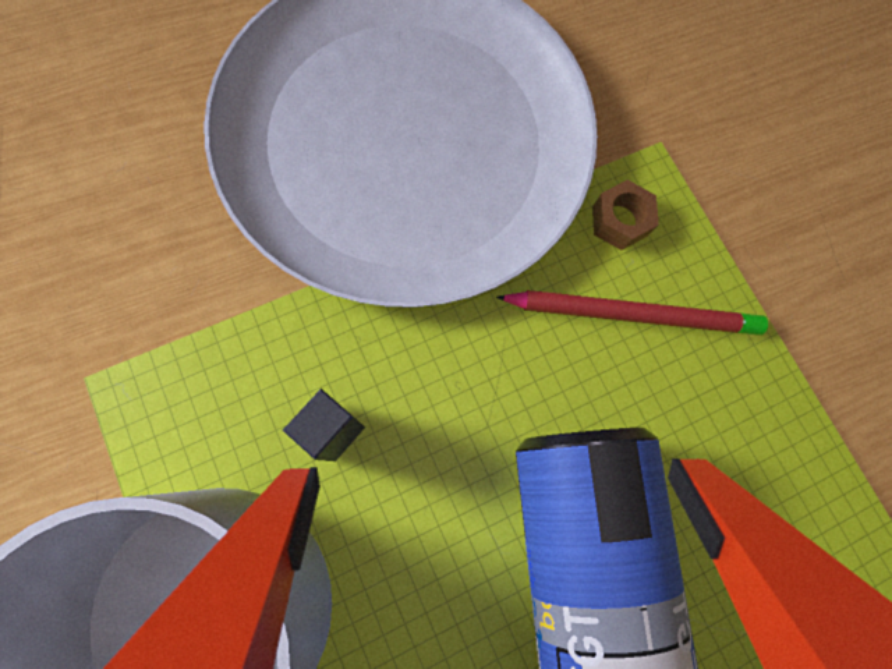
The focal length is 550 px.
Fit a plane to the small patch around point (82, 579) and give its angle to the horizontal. 90 deg
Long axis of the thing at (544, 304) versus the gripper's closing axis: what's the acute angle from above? 7 deg
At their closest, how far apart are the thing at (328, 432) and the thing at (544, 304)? 8 centimetres
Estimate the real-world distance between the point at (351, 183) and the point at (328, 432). 13 centimetres
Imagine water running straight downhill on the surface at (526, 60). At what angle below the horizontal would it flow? 25 deg
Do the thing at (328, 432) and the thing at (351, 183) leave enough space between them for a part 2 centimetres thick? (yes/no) Yes
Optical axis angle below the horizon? 76 deg
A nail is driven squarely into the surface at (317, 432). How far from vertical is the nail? 0 deg
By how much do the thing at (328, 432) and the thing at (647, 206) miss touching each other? 14 centimetres
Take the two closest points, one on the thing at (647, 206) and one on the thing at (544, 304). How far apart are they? 3 centimetres
